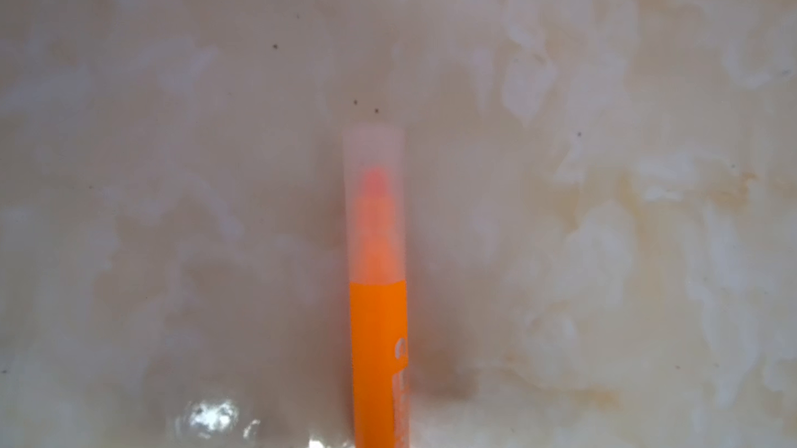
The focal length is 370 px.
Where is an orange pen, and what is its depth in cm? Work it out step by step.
Location: (373, 143)
Edges: (352, 359), (407, 358)
Apparent size = sqrt((407 - 352)**2 + (359 - 358)**2) = 55 px
True size ~ 1.4 cm
Depth = focal length * true size / apparent size = 370 * 1.4 / 55 = 9.4 cm
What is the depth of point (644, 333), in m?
0.118
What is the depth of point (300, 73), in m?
0.095
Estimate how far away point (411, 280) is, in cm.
10.6
